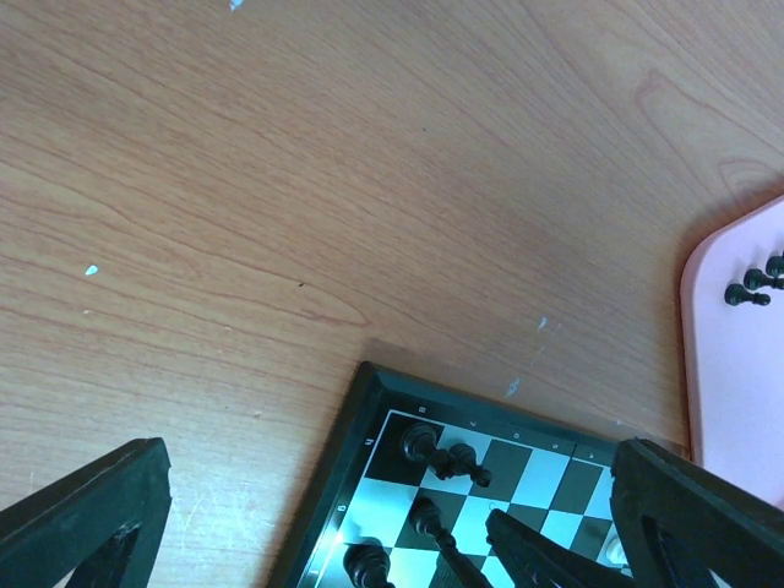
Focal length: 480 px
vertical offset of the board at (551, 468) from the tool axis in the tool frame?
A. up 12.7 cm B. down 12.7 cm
B
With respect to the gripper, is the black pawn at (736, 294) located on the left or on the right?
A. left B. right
B
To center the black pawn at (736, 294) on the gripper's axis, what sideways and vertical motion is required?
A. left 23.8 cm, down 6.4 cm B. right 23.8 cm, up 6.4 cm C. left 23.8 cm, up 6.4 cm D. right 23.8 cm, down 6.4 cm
D
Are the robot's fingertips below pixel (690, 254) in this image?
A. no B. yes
B
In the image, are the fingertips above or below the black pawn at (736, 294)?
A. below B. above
A
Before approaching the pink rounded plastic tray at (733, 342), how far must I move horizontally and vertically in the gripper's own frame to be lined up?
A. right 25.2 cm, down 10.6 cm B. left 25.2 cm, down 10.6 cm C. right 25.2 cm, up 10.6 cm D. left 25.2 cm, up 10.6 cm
A
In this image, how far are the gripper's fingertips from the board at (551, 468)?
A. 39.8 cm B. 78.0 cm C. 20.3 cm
C
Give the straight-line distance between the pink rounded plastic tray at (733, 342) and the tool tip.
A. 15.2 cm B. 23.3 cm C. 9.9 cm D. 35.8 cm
D
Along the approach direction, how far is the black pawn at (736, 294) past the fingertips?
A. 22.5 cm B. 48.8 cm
A
